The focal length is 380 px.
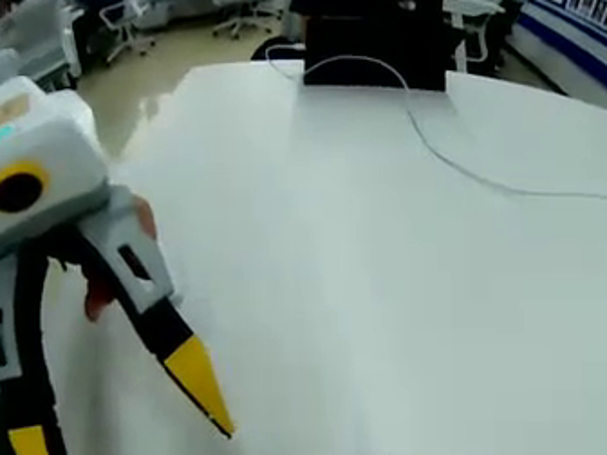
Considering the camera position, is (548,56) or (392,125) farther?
(548,56)

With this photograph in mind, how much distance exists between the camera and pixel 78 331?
26.7 cm

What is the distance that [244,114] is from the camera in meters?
0.504

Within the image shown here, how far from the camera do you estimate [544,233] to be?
332 millimetres

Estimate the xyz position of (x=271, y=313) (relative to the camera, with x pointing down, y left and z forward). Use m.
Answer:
(0.062, 0.024, 0.274)

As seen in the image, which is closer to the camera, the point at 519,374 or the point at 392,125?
the point at 519,374

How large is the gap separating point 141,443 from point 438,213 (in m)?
0.319

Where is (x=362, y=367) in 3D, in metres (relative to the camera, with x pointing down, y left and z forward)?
(0.093, -0.038, 0.239)

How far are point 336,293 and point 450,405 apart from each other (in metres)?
0.119

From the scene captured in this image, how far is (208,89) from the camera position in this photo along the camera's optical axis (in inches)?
22.72

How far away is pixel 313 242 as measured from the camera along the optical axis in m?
0.325

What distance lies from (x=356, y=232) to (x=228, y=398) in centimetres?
17.8

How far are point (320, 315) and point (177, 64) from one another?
3.208 metres

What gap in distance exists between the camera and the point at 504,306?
270 mm

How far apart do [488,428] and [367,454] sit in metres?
0.083

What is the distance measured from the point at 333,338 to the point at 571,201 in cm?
34.1

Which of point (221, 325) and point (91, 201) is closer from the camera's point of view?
point (91, 201)

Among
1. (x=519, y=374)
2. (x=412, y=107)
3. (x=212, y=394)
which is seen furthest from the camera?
(x=412, y=107)

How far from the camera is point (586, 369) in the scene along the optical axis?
221mm

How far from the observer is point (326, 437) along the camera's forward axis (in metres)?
0.206

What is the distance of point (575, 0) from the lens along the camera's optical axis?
229.6 centimetres

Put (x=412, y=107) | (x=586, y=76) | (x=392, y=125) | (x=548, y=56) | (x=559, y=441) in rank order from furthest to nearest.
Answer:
(x=548, y=56)
(x=586, y=76)
(x=412, y=107)
(x=392, y=125)
(x=559, y=441)

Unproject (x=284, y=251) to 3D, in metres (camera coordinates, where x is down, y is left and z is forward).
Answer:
(0.020, 0.016, 0.318)
